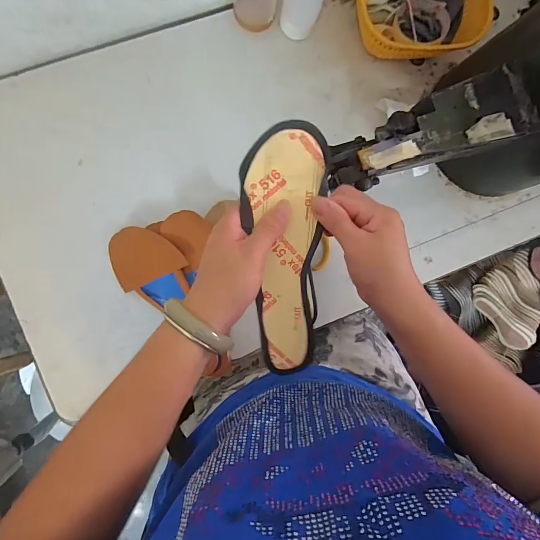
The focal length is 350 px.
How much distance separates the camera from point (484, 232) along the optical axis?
2.009 ft

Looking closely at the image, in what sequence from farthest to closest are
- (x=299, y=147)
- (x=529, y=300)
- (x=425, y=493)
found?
(x=529, y=300)
(x=299, y=147)
(x=425, y=493)

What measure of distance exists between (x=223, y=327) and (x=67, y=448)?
148 millimetres

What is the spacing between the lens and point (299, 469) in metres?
0.24

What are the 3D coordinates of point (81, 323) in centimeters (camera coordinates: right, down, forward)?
(-28.4, 8.1, 53.2)

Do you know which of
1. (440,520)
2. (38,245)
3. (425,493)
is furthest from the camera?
(38,245)

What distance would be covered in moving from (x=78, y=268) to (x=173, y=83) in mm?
322

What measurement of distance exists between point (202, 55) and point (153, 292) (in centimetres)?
37.1

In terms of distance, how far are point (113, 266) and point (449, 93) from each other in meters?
0.50

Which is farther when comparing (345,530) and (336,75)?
(336,75)

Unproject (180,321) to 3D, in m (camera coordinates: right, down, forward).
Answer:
(-0.074, 0.043, 0.293)

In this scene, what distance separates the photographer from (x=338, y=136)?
575mm

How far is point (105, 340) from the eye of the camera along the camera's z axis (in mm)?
529

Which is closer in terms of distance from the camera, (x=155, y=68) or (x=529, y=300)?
(x=155, y=68)

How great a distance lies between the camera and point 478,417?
30.7cm

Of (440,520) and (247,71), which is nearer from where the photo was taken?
(440,520)

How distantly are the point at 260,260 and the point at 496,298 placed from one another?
1151 mm

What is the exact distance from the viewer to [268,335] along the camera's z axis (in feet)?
1.15

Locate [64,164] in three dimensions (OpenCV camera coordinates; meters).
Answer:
(-0.313, -0.161, 0.539)

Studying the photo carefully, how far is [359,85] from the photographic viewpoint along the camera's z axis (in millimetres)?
592

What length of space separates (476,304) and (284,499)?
3.907 feet

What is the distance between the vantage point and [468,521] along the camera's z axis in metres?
0.17

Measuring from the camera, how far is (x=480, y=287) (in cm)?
119.5
